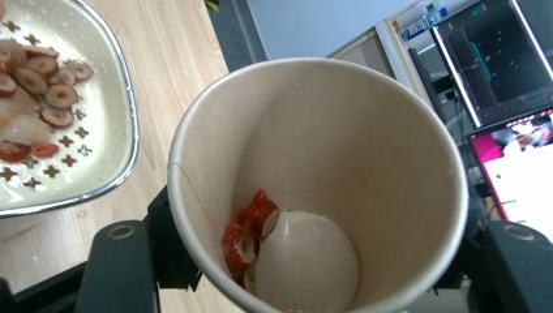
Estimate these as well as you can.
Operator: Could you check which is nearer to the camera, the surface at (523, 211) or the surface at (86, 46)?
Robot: The surface at (86, 46), I think.
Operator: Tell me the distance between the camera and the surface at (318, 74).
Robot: That's 0.10 meters.
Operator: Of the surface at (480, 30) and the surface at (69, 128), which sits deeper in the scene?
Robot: The surface at (480, 30) is the farther one.
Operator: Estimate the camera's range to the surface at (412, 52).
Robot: The depth is 1.41 meters.
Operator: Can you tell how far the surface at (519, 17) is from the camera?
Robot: Its depth is about 1.32 meters.
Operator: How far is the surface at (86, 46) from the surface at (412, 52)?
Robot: That's roughly 1.53 meters.
